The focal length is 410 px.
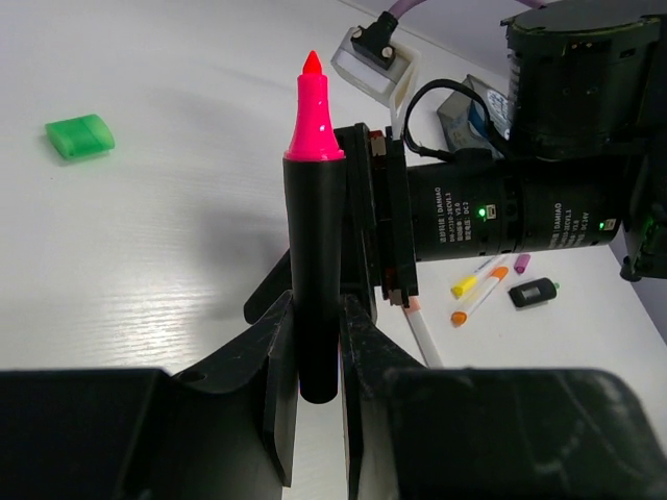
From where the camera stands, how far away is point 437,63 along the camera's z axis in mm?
667

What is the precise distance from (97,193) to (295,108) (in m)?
0.214

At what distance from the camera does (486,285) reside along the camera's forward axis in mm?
428

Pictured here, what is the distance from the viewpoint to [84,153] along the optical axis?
257 millimetres

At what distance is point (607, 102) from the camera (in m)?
0.168

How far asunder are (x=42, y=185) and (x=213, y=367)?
9.00 inches

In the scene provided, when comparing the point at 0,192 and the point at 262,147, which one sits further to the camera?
the point at 262,147

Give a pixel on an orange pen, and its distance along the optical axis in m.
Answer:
(477, 300), 0.409 m

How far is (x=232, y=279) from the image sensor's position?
0.920ft

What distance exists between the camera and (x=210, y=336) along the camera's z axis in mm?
254

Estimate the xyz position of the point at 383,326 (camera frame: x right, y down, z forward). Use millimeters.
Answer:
(38, 58, 334)

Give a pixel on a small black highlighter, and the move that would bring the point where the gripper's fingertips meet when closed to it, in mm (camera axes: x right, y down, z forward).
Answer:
(533, 293), offset (229, 26, 310)

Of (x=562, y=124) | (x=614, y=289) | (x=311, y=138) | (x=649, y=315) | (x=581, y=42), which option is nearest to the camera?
(x=311, y=138)

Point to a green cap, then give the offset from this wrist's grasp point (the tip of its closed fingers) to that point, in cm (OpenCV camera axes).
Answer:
[79, 135], offset (-15.6, -9.2, 10.5)

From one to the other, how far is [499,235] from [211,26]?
1.148 feet

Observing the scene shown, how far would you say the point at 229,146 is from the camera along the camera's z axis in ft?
1.098

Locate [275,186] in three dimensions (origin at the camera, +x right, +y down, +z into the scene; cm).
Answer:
(-5.1, -5.8, 34.2)

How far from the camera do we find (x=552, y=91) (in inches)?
6.66

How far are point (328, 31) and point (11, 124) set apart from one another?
0.389 metres

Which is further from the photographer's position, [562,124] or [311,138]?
[562,124]
